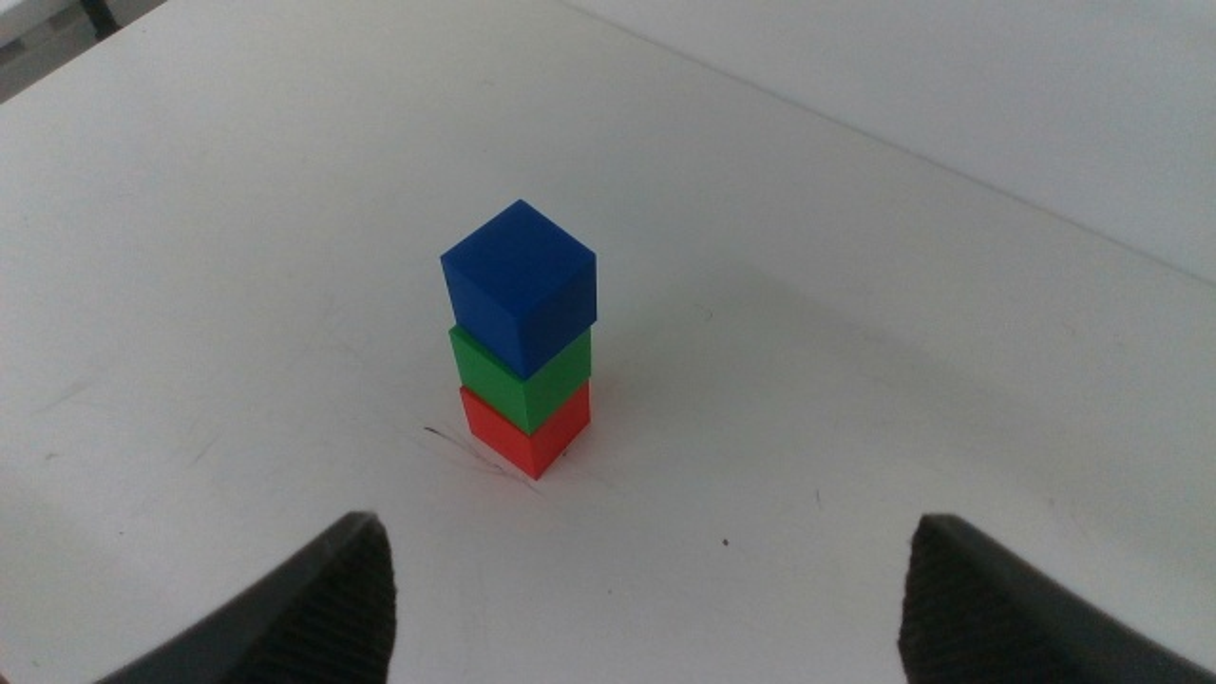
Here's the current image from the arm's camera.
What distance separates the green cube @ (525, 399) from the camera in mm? Looks like 416 millimeters.
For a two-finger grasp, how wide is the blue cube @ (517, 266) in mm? roughly 67 millimeters
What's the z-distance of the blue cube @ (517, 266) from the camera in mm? The depth is 378 millimeters.
